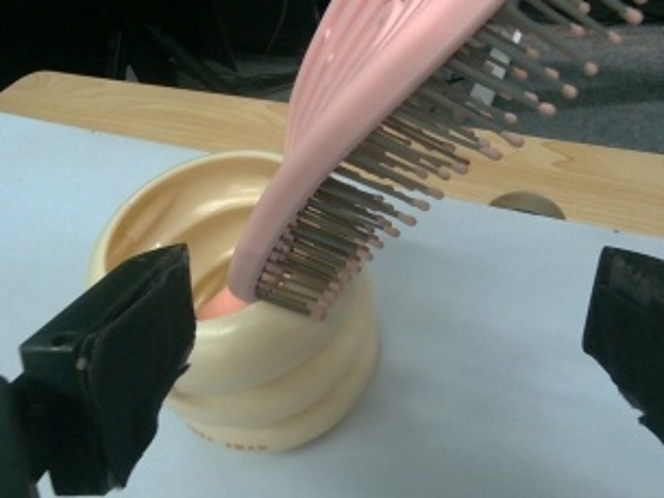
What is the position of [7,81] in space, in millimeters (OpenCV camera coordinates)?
(-820, -425, 1202)

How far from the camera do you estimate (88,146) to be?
39.0 cm

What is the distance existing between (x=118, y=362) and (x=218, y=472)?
16.7 centimetres

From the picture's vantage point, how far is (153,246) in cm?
20.1

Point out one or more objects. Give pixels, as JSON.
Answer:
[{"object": "pink brush", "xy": [392, 125]}]

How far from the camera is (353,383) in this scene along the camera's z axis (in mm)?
201

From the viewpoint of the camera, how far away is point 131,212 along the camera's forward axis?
7.23 inches

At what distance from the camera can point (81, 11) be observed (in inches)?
51.04

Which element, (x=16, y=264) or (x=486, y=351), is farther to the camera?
(x=16, y=264)

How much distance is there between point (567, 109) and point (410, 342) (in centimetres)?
129.0

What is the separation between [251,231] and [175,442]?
16.5 cm

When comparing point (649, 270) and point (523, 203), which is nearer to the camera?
point (649, 270)

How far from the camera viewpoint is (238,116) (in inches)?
16.49

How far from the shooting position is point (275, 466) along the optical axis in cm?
20.9

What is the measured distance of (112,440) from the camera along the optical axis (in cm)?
6.6

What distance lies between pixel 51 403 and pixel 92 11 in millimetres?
1564

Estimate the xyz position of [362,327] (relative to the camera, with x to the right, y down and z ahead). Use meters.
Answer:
(0.012, 0.030, 0.184)

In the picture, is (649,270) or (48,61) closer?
(649,270)
